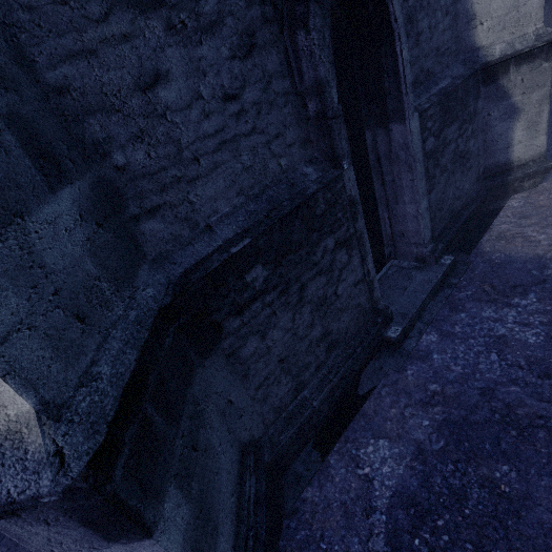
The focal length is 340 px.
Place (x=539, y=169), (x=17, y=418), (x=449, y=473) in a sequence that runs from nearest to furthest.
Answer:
(x=17, y=418), (x=449, y=473), (x=539, y=169)

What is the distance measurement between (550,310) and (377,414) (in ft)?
8.06

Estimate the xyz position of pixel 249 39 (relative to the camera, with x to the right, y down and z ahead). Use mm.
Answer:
(-227, -1949, 2759)

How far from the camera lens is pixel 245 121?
2863 millimetres

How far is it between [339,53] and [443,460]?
14.6 feet

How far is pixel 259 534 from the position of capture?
276cm

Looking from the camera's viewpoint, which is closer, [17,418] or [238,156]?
[17,418]

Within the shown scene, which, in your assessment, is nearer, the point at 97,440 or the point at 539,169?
the point at 97,440

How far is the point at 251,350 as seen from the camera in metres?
3.03

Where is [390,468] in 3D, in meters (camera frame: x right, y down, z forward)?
(1.08, 1.84, 3.31)

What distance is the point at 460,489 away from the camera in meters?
3.02

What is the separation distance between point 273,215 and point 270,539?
2765 millimetres

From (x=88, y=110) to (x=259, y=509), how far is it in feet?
10.9

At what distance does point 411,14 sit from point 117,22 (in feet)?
13.0

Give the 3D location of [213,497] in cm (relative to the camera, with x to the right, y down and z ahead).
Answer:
(-45, 159, 239)

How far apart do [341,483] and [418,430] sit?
0.95 meters

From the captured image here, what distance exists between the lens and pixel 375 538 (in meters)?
2.89

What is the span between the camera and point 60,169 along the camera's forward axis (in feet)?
5.97

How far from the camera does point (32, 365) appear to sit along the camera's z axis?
136 centimetres

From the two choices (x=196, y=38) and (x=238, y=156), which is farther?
(x=238, y=156)

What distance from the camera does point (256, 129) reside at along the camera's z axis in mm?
2957

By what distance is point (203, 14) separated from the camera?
2441mm

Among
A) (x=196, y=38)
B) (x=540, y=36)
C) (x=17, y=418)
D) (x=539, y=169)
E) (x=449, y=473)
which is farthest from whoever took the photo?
(x=539, y=169)
